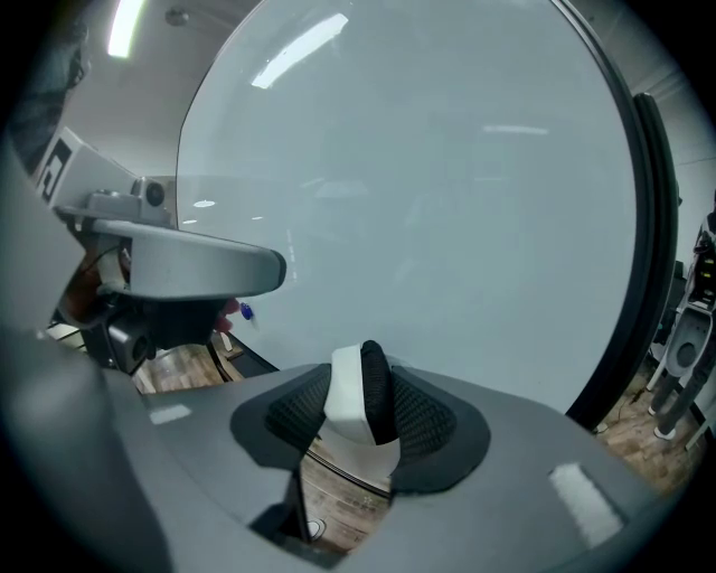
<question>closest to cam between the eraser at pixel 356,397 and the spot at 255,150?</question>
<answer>The eraser at pixel 356,397, it seems.</answer>
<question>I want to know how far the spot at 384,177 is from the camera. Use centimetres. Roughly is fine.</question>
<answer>12 cm.</answer>
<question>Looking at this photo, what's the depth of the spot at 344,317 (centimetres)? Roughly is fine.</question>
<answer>Looks like 17 cm.</answer>
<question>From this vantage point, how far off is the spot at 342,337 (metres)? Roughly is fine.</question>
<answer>Its depth is about 0.18 m.</answer>
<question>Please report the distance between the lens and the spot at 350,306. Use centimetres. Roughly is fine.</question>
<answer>Roughly 17 cm from the viewpoint.</answer>
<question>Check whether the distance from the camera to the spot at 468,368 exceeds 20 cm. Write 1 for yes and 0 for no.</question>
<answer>0</answer>
